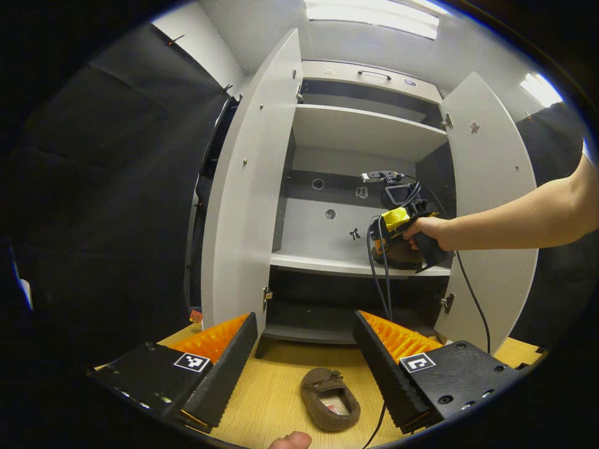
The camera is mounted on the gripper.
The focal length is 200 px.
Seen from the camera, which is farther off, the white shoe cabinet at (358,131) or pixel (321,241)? pixel (321,241)
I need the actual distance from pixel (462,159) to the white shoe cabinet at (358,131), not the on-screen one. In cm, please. 31.7
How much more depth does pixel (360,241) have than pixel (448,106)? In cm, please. 30.8
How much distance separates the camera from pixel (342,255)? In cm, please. 66.2
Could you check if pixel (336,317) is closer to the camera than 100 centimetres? Yes.
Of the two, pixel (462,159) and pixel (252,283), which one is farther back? pixel (462,159)
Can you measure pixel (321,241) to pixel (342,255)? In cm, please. 8.9
